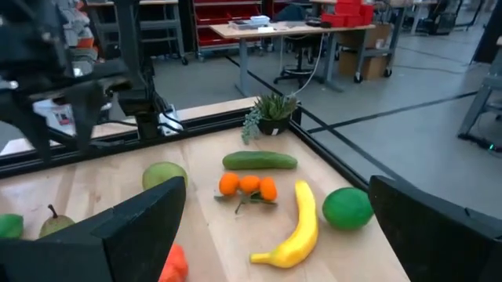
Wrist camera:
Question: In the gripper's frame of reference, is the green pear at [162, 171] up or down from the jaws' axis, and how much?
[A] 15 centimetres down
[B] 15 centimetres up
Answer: A

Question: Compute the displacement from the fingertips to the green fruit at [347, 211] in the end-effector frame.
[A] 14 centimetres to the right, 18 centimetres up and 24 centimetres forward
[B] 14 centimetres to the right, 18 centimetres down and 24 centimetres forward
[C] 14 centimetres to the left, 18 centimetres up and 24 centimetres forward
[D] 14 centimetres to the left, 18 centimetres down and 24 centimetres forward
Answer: B

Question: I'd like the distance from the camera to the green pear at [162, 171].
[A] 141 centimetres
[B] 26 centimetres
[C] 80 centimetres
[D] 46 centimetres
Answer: D

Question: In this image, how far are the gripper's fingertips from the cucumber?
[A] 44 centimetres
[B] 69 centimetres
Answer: A

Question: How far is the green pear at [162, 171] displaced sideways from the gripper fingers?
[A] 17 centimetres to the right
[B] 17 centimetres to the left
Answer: B

